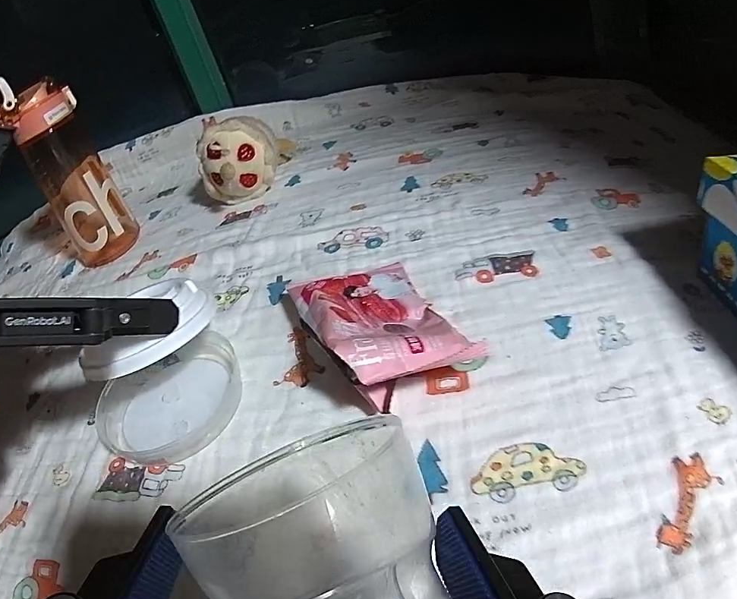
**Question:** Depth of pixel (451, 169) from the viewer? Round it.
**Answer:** About 0.42 meters.

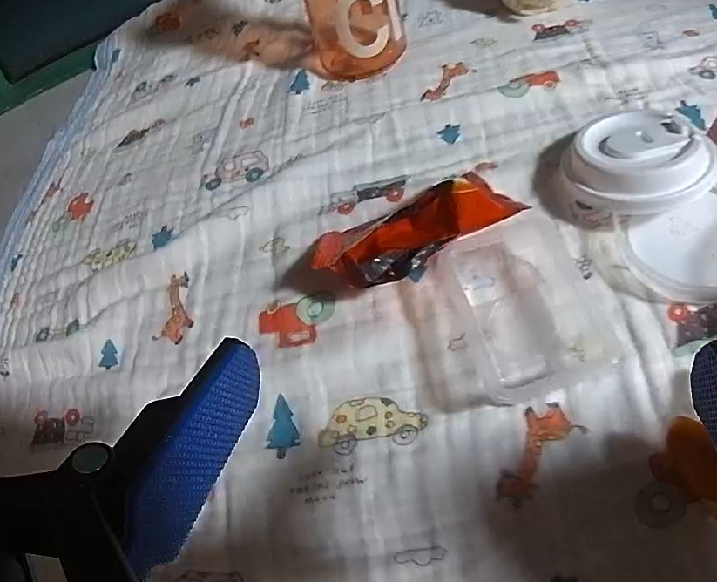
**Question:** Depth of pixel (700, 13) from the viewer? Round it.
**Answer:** About 0.35 meters.

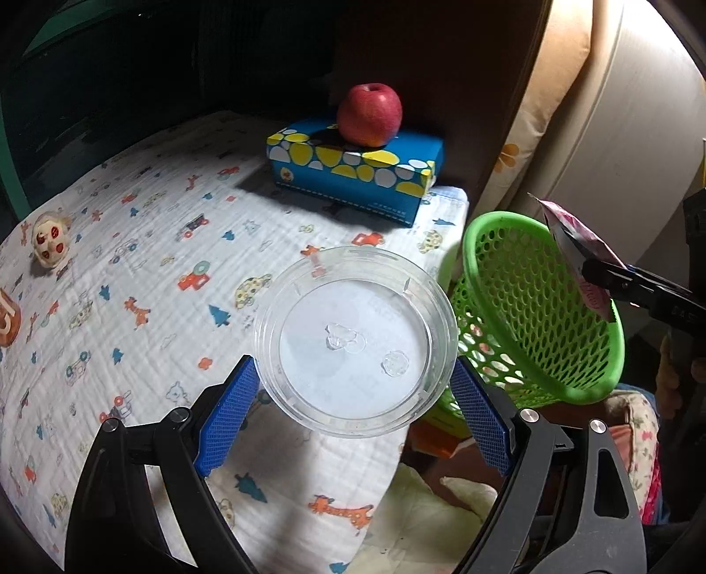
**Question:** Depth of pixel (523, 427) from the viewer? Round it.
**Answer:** About 0.06 meters.

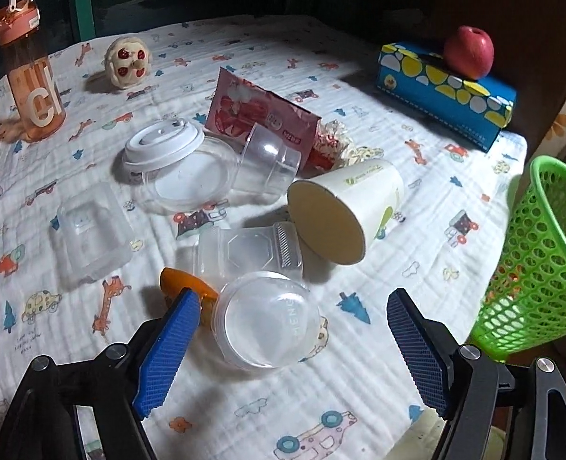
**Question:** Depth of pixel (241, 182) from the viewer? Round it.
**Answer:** About 0.26 meters.

